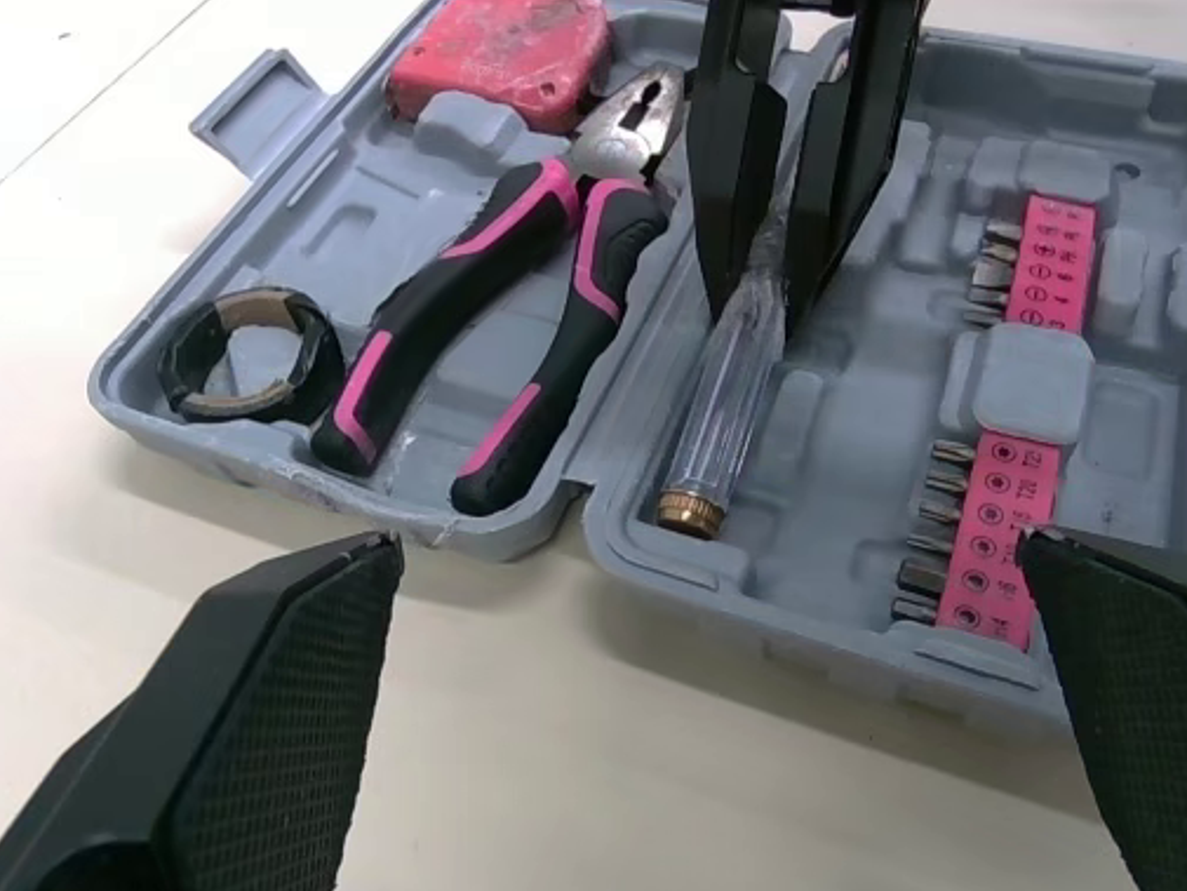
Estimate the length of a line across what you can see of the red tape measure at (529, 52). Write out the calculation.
Real size ≈ 6.2 cm
Edge pixels: (412, 40), (608, 61)
Size in pixels = √((608 − 412)² + (61 − 40)²) = 197 px
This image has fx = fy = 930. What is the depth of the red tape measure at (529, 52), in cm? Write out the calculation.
Depth = focal length × real size / size in pixels = 930 × 6.2 / 197 = 29.3 cm
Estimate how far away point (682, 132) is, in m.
0.258
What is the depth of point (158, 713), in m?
0.063
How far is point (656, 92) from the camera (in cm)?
26.4
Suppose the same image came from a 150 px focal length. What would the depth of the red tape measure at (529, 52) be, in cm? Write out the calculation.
Depth = focal length × real size / size in pixels = 150 × 6.2 / 197 = 4.7 cm
